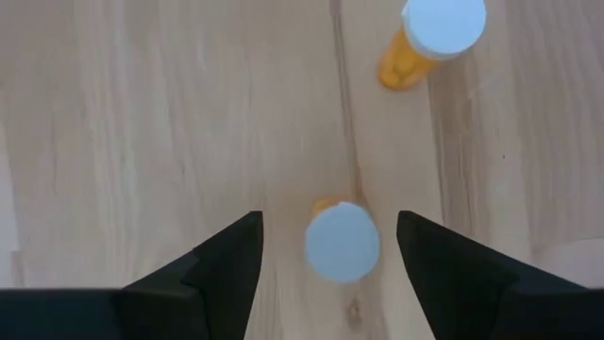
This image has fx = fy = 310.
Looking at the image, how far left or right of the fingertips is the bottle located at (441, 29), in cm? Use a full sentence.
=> Seen from the wrist camera, the bottle located at (441, 29) is offset from the fingertips by 3.6 cm to the right.
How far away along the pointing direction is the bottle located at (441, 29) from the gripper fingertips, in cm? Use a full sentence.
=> Moving straight along its axis, the tool tip reaches the level of the bottle located at (441, 29) after 1.7 cm.
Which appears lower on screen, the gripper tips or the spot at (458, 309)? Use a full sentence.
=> In the image, the spot at (458, 309) appears lower than the gripper tips.
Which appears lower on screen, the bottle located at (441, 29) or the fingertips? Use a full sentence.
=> In the image, the fingertips appear lower than the bottle located at (441, 29).
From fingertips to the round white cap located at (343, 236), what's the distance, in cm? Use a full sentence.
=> The straight-line distance between the gripper tips and the round white cap located at (343, 236) is 0.7 cm.
